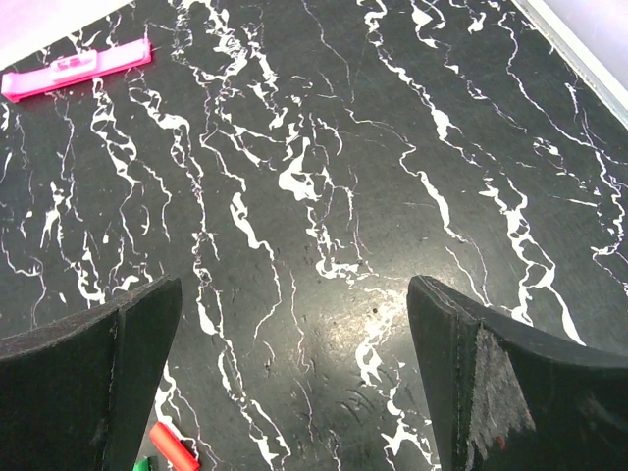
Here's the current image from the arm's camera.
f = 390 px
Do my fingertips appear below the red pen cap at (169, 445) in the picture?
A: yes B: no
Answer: B
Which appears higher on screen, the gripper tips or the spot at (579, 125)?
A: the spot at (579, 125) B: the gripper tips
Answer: A
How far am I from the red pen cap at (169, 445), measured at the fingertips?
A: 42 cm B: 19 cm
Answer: B
